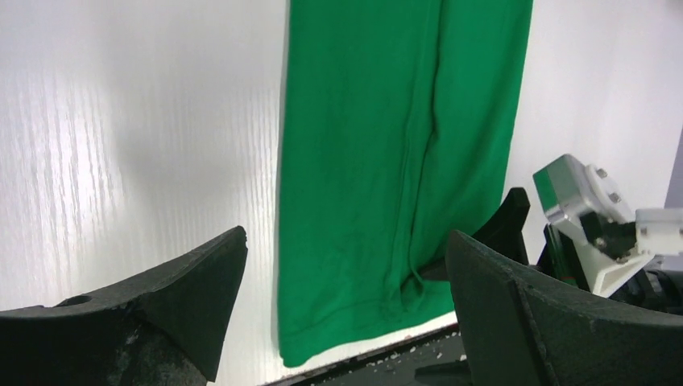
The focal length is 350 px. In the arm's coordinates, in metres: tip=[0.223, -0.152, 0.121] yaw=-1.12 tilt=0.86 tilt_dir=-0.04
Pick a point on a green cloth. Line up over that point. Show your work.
Green cloth: pixel (404, 70)
Where the gripper would land: (268, 197)
Error right in the picture ≈ 0.107 m
Error up in the picture ≈ 0.096 m
Picture right, in the arm's axes = (cos(yaw), sin(yaw)) = (cos(-1.12), sin(-1.12)) = (0.436, -0.900)
Picture up, in the arm's axes = (-sin(yaw), cos(yaw)) = (0.900, 0.436)
Move = error right × picture right + error up × picture up = 0.107 × (0.436, -0.900) + 0.096 × (0.900, 0.436) = (0.133, -0.054) m
Goal = tip + move = (0.223, -0.152) + (0.133, -0.054) = (0.356, -0.206) m
Distance to move = √(0.133² + (-0.054)²) = 0.144 m
Lined up already (within 0.02 m)? 0.144 ≥ 0.02, so no
